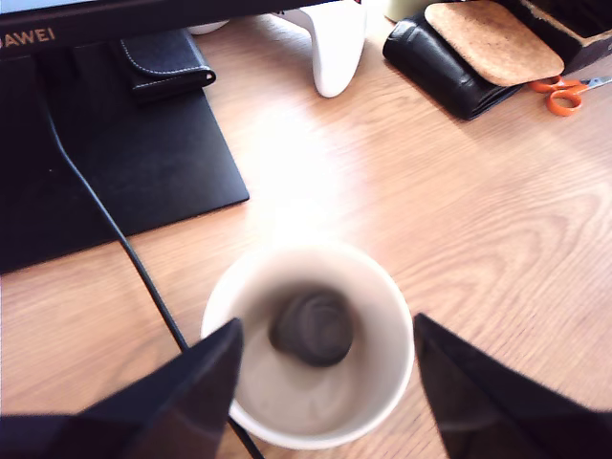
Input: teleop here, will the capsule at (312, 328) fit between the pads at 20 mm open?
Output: no
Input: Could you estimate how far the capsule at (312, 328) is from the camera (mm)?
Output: Approximately 213 mm.
